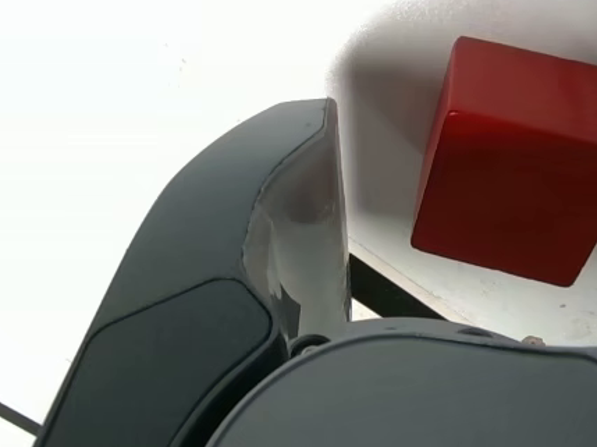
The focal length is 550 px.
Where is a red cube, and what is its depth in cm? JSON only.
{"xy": [535, 151], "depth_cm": 11.2}
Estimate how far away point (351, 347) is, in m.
0.062
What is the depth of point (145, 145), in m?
0.188
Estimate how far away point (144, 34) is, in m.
0.164
